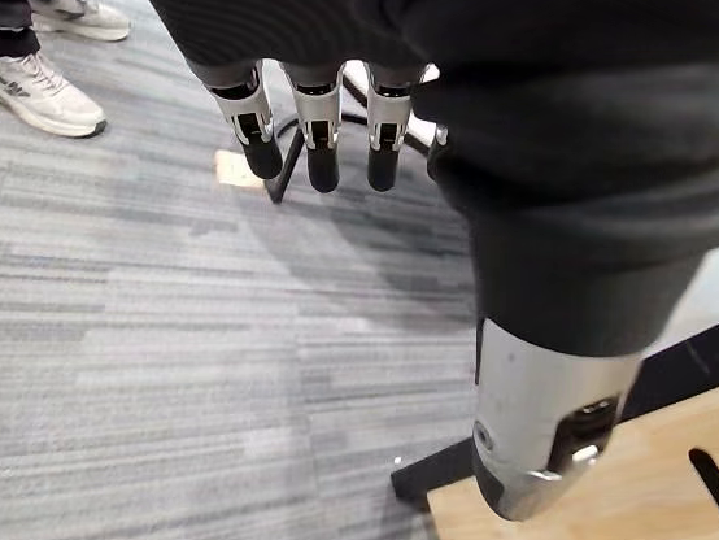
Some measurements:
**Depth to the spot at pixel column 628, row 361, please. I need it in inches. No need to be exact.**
3

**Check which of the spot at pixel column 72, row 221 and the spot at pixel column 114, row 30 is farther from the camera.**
spot at pixel column 114, row 30

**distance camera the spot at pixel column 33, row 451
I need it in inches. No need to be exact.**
20

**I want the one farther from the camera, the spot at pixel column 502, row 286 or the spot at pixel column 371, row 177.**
spot at pixel column 371, row 177

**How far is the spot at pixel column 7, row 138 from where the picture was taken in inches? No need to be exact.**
30

